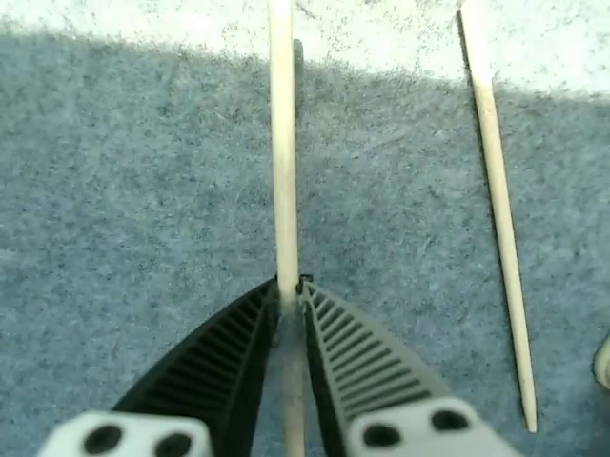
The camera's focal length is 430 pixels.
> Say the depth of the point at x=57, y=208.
171 mm
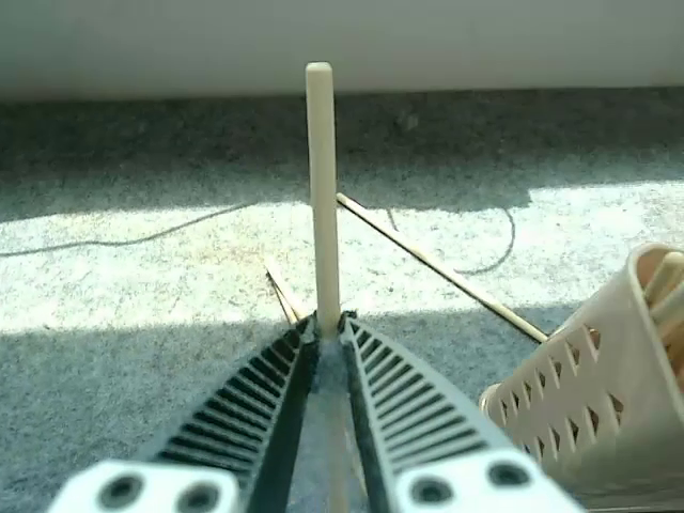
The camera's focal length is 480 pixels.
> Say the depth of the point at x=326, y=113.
116 mm
